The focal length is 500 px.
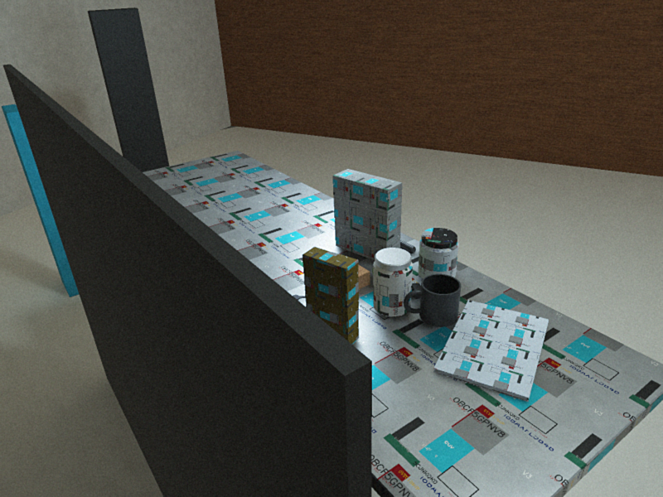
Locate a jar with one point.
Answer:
[437, 253]

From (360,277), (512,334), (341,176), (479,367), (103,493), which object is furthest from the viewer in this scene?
(103,493)

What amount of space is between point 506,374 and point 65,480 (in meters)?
1.54

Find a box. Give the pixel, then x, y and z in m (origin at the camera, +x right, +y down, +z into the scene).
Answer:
[366,213], at (0.082, -0.082, 1.169)

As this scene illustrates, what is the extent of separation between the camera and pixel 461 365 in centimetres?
86.7

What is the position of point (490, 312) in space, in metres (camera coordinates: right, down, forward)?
(0.317, 0.128, 0.998)

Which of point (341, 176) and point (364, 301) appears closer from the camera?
point (364, 301)

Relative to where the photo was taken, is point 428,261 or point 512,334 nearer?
point 512,334

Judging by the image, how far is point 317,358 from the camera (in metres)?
0.30

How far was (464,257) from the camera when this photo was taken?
9.395ft

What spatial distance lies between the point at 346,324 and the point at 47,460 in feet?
4.71

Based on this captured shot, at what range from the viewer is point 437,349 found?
36.17 inches

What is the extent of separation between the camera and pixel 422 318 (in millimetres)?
997

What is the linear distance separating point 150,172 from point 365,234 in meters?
1.01

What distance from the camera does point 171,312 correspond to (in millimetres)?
609

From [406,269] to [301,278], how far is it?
0.29 metres

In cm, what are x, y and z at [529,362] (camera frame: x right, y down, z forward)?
(34.5, 19.8, 86.8)

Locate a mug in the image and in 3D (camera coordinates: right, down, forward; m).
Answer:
(436, 304), at (0.200, 0.107, 0.955)

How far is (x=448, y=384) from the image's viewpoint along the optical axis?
84.0 centimetres

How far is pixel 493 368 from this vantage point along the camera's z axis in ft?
2.82
